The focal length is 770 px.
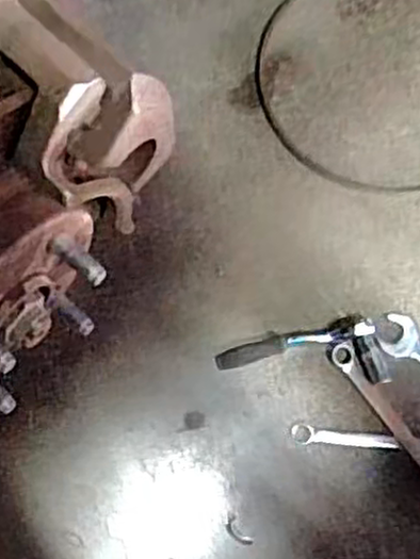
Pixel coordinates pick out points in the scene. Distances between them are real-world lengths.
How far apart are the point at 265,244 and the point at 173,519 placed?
29.1 cm

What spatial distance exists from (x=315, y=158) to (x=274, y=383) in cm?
23.5

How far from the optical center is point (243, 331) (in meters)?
0.778

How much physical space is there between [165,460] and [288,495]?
0.402 feet

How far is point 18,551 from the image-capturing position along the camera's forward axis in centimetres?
72.3

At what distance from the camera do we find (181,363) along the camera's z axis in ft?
2.508

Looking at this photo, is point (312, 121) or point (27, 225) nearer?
point (27, 225)

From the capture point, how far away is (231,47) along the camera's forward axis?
854 millimetres

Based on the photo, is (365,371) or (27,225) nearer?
(27,225)

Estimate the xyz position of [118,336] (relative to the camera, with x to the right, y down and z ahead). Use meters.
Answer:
(-0.090, 0.057, 0.766)

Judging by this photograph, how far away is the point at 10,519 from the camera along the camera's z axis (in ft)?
2.395

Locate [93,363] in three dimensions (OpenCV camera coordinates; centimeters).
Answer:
(-11.5, 8.3, 75.6)

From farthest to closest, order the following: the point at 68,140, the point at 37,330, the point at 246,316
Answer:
the point at 246,316
the point at 37,330
the point at 68,140

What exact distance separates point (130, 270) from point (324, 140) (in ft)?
0.778

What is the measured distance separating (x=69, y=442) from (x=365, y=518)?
0.291 metres

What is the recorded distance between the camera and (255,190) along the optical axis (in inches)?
32.34

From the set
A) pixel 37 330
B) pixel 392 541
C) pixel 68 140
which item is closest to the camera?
pixel 68 140

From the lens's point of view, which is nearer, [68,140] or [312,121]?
[68,140]

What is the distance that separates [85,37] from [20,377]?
0.440 metres

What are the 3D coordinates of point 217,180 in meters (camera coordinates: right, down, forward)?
(0.007, -0.099, 0.823)

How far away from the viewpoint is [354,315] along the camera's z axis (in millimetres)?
778

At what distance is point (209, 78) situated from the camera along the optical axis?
84.6 cm

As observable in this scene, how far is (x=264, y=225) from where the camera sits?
2.664 ft
